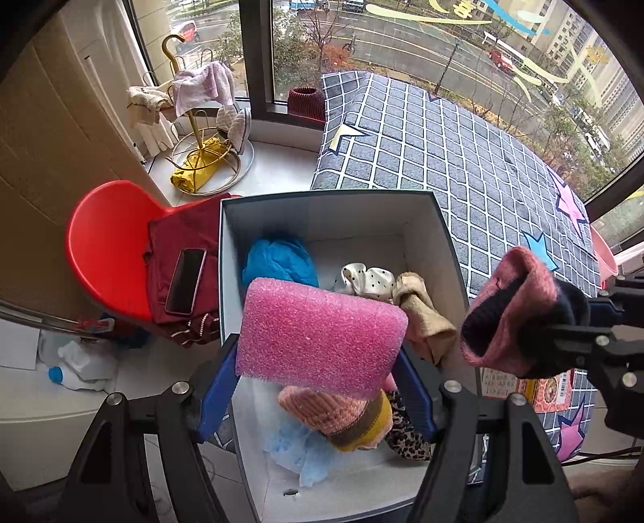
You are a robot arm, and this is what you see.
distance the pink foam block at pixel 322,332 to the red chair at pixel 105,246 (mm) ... 522
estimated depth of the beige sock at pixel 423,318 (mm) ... 196
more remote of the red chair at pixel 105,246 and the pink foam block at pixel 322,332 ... red chair
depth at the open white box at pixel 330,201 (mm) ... 221
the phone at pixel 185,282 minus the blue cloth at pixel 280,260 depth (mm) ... 277
